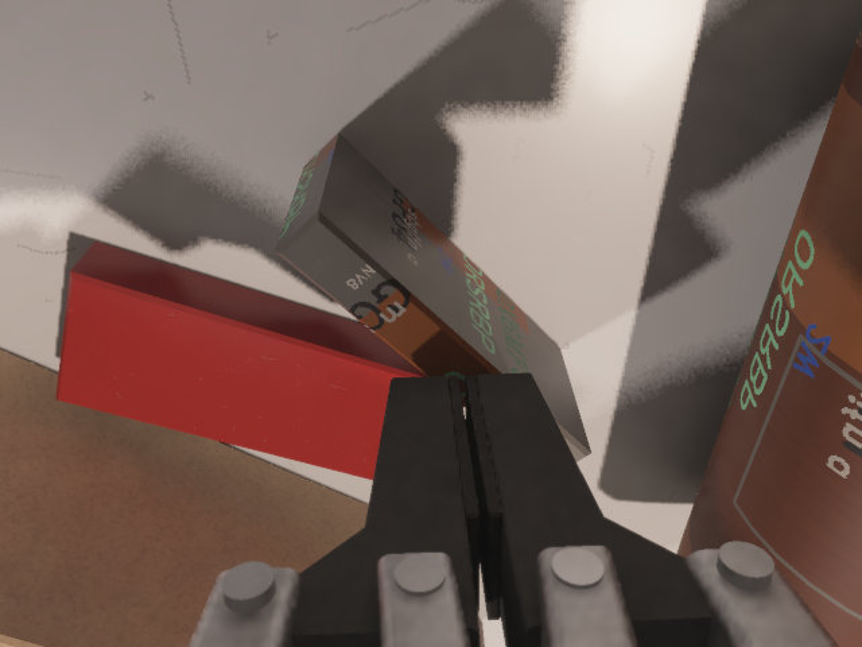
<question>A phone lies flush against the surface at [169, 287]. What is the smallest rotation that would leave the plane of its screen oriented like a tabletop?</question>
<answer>90°</answer>
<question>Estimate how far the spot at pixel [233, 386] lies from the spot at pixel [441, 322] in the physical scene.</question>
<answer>0.05 m</answer>
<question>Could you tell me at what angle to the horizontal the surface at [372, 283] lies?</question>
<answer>0°</answer>
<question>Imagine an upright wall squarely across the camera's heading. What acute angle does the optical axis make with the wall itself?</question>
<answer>35°</answer>
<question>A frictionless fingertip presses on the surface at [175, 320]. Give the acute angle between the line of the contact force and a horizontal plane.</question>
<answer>90°</answer>
